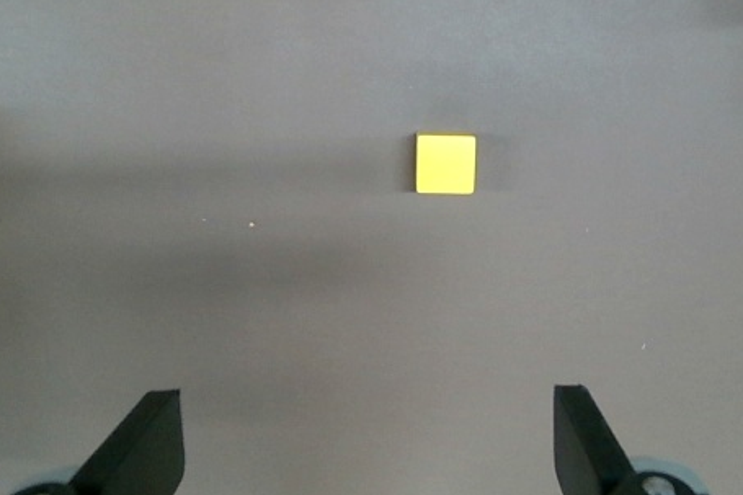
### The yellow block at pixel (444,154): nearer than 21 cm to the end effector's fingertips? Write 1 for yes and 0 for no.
0

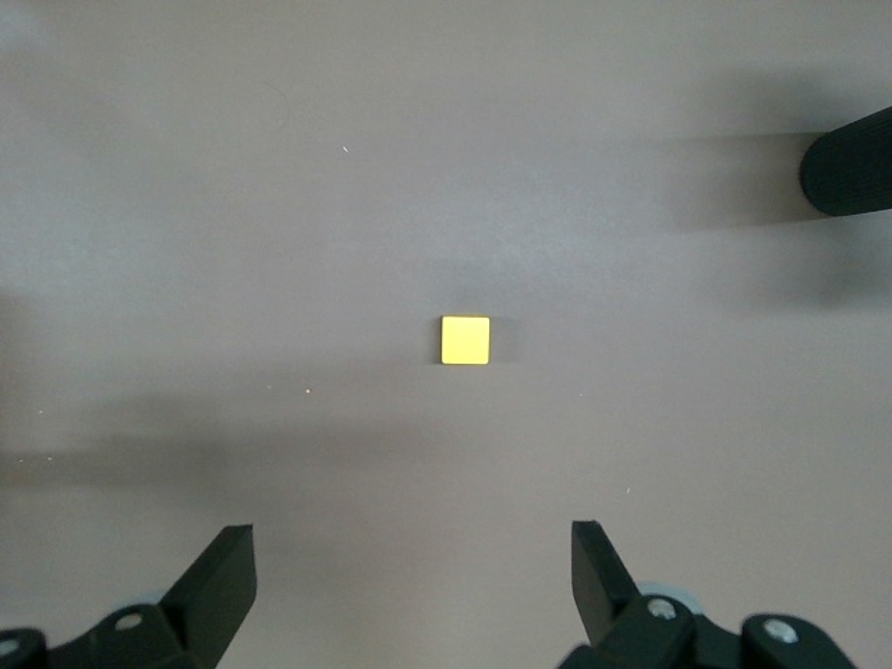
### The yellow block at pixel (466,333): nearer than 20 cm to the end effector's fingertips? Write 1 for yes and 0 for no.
0

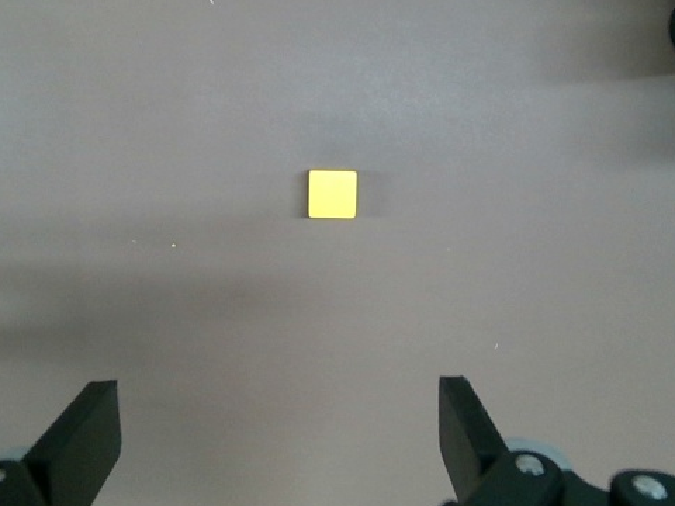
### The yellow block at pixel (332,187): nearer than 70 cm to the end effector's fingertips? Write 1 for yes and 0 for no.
1

